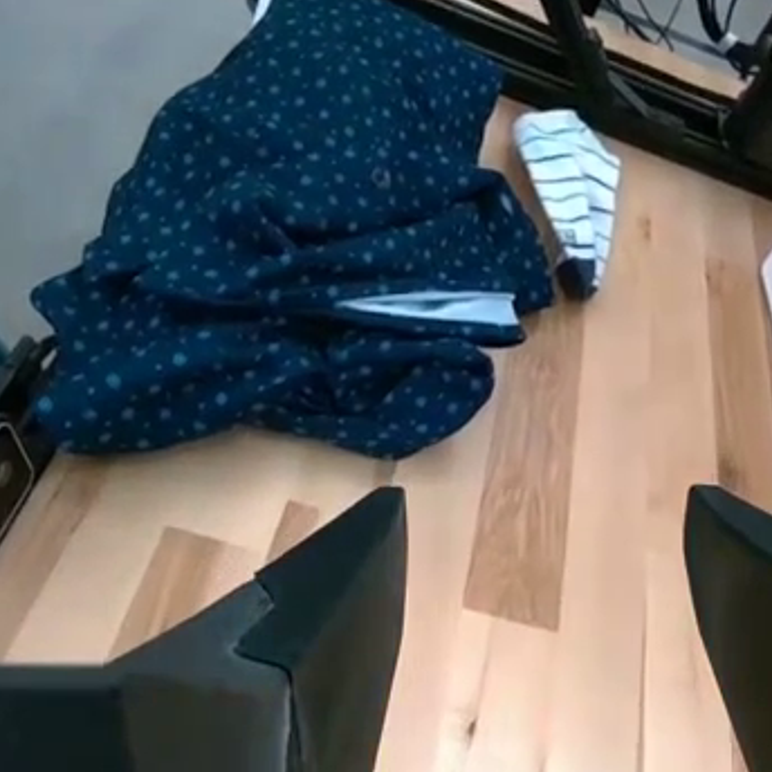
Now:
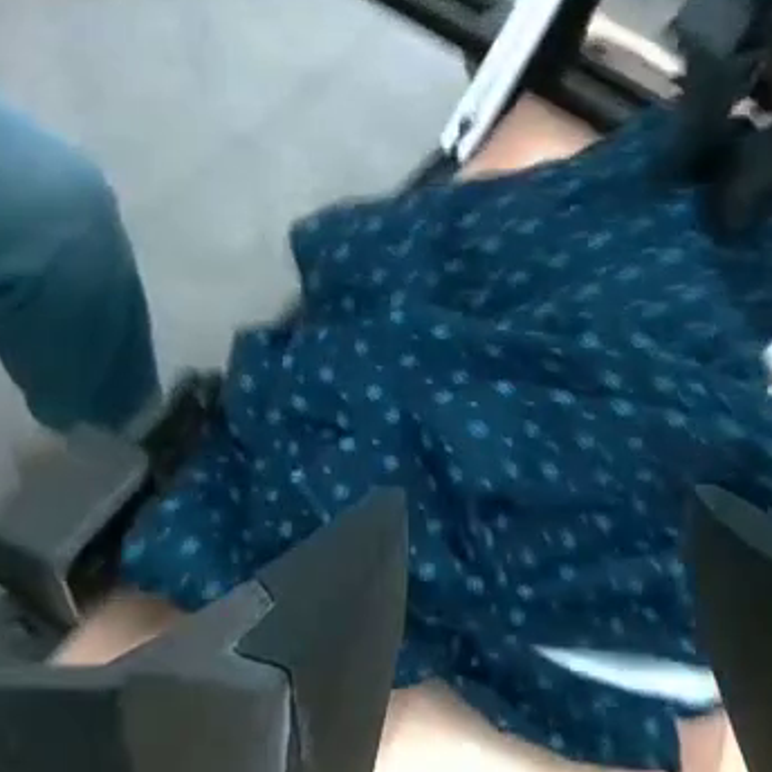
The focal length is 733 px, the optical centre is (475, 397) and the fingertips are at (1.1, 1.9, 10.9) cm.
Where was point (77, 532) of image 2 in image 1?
out of view
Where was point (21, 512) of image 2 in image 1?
out of view
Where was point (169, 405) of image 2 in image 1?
[12, 364]
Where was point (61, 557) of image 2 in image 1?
out of view
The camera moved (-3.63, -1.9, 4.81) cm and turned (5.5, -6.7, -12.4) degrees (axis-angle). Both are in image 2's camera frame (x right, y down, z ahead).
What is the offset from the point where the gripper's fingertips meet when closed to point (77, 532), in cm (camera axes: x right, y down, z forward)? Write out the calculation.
In image 1: out of view, so can't triangulate
Depth by eye ~ 20.5 cm
Right of the camera ~ -11.3 cm
Down from the camera ~ 3.8 cm
From the fingertips = (right, down, depth) - fingertips = (-11.3, 3.8, 20.5) - (1.1, 1.9, 10.9) = (-12.4, 1.9, 9.6) cm
Is that point where the fingertips would close? no
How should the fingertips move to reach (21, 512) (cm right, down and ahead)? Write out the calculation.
In image 1: out of view, so can't triangulate
Depth by eye ~ 20.3 cm
Right of the camera = (x - centre x) * depth / focal length = (21 - 475) * 20.3 / 733 = -12.6 cm
Down from the camera = (y - centre y) * depth / focal length = (512 - 397) * 20.3 / 733 = 3.2 cm
From the fingertips = (right, down, depth) - fingertips = (-12.6, 3.2, 20.3) - (1.1, 1.9, 10.9) = (-13.7, 1.3, 9.4) cm
Is that point where the fingertips would close? no
